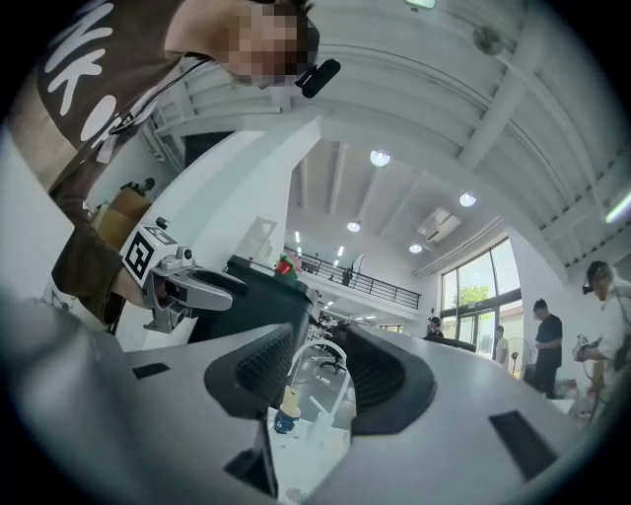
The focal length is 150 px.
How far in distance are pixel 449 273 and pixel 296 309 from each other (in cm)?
742.9

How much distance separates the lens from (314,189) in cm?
665.1

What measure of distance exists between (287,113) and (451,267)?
24.309 ft

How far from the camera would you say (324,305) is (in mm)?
7625

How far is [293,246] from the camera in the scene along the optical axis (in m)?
8.137

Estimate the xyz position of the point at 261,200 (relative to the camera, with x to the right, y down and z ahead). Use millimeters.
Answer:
(-303, -281, 805)

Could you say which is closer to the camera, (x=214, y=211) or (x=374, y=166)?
(x=214, y=211)

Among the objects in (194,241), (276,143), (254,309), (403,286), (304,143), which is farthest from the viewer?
(403,286)

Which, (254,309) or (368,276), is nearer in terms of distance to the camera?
(254,309)

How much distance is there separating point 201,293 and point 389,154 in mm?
1609

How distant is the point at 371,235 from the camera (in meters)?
7.347

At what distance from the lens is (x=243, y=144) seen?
1.256 meters

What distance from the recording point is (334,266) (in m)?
7.502

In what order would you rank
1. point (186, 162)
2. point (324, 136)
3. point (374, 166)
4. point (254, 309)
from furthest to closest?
point (374, 166) > point (186, 162) > point (324, 136) > point (254, 309)

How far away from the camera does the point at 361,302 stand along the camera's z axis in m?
6.463

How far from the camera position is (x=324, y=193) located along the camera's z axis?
21.774ft

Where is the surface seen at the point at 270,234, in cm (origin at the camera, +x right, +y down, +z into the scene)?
(-57.6, -20.2, 189.8)

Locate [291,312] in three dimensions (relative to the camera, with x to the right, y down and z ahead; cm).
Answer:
(-10.8, 29.1, 65.7)

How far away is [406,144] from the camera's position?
1.013 meters

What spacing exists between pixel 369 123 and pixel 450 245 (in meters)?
5.930

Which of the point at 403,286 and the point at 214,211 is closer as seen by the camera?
the point at 214,211

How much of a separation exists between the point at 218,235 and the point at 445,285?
7.718 metres

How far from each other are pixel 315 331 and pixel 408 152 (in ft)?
23.104
